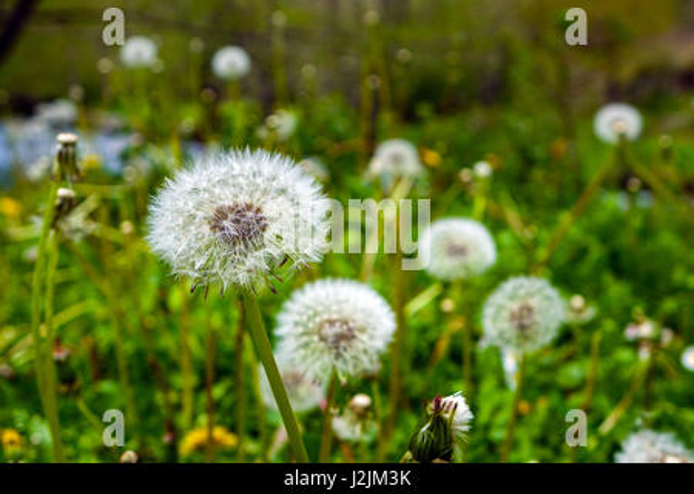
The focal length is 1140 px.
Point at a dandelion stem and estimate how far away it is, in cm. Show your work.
Position in the image: (37, 321)
Edge pixels: (53, 182), (56, 460)
Size in the image = sqrt((56 - 53)^2 + (460 - 182)^2) = 278 px
Physical size ≈ 11.1 cm
Distance from the camera = focal length * physical size / size in the image = 1140 * 11.1 / 278 = 45.5 cm
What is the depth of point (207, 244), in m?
0.40
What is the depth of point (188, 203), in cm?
40.8
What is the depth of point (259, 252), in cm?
39.5
